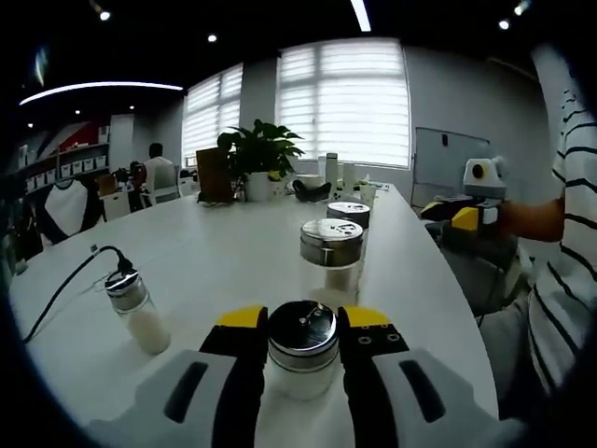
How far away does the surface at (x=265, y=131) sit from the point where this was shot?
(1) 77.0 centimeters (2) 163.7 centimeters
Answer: (1) 77.0 centimeters
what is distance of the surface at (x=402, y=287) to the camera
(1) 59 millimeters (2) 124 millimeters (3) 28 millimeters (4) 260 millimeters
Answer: (4) 260 millimeters
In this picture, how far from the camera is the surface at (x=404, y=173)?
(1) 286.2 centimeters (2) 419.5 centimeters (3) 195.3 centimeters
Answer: (3) 195.3 centimeters
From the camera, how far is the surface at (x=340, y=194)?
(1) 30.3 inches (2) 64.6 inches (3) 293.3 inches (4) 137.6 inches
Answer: (1) 30.3 inches
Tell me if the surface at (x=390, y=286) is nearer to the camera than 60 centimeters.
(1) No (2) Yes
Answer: (2) Yes
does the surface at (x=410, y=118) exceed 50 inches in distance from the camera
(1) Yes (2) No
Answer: (1) Yes
